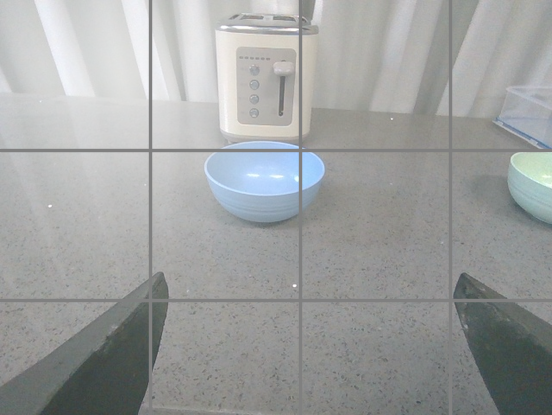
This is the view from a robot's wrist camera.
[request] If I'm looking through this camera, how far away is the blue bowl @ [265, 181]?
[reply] 45.3 cm
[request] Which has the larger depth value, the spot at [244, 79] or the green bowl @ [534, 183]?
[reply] the spot at [244, 79]
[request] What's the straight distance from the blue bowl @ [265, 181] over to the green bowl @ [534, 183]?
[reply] 31.5 cm
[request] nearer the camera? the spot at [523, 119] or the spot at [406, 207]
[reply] the spot at [406, 207]
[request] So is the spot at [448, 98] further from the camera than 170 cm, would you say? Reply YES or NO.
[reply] NO
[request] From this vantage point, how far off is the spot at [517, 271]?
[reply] 34.1 cm
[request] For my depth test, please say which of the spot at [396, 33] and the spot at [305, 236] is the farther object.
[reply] the spot at [396, 33]
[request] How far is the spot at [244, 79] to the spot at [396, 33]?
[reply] 37.7 cm
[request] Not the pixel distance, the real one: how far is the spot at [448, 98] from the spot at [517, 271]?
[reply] 54.7 cm
